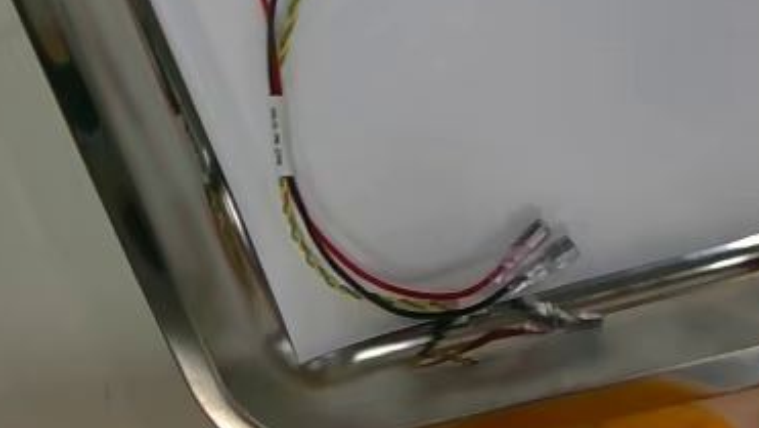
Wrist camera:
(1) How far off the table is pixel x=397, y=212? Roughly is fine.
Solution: Its height is 0 inches.
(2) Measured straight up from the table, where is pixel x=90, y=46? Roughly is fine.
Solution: Its height is 1 inch.
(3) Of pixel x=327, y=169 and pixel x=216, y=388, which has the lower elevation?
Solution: Pixel x=327, y=169 is lower.
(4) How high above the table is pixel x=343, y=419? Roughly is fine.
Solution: Its height is 1 inch.
